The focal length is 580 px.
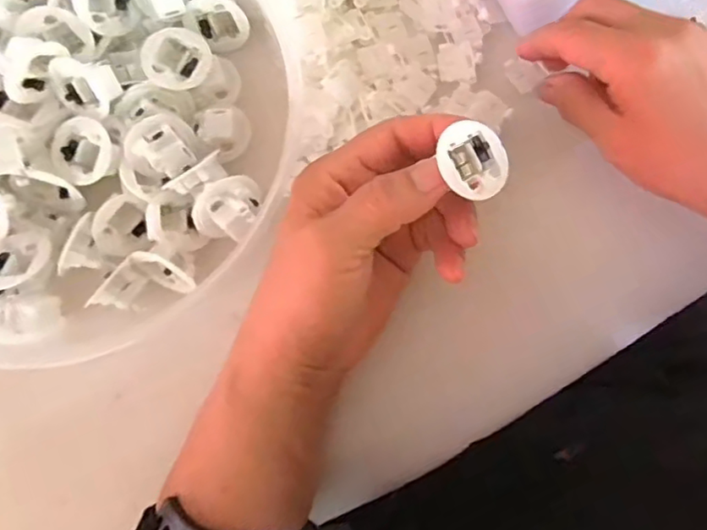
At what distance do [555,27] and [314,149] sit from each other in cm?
13.9

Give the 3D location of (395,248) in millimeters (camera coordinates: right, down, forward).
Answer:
(22, -8, 280)

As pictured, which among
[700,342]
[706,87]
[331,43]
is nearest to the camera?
[706,87]

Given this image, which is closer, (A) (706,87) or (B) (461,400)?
(A) (706,87)

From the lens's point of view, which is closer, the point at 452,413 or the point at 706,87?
the point at 706,87

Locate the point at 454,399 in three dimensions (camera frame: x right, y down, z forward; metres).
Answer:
(0.054, 0.069, 0.307)

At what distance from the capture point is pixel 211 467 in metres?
0.263

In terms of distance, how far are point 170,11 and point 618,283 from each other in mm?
277

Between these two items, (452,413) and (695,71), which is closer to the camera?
(695,71)

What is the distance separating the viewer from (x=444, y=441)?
305 millimetres

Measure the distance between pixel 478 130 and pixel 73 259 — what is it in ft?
0.684

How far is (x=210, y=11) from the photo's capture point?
1.036ft

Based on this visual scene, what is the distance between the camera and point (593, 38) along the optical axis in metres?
0.232

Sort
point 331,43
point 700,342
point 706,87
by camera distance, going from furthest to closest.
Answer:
point 700,342 → point 331,43 → point 706,87

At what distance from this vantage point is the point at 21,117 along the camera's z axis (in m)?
0.315

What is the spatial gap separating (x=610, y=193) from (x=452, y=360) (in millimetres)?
123

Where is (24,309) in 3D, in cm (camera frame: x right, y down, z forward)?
(-14.8, 1.8, 30.9)

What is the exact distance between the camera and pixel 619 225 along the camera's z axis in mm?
292

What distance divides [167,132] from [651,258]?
0.847 feet

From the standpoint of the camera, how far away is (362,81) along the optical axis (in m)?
0.309

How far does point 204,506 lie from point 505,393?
147 millimetres

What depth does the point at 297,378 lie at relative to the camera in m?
0.258

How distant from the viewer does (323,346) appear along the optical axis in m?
0.250
